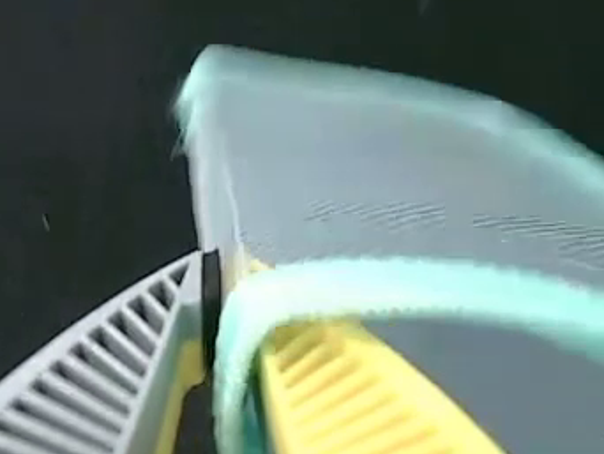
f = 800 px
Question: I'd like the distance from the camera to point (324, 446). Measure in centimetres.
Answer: About 9.3 centimetres.

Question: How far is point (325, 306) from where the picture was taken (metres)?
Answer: Roughly 0.116 metres.

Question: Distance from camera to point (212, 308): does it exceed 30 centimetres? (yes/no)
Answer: no

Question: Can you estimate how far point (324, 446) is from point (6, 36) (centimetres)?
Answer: Roughly 28.6 centimetres.

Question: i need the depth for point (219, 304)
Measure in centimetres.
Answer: Estimated at 12.0 centimetres.

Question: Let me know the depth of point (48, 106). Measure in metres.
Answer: It's roughly 0.318 metres from the lens.

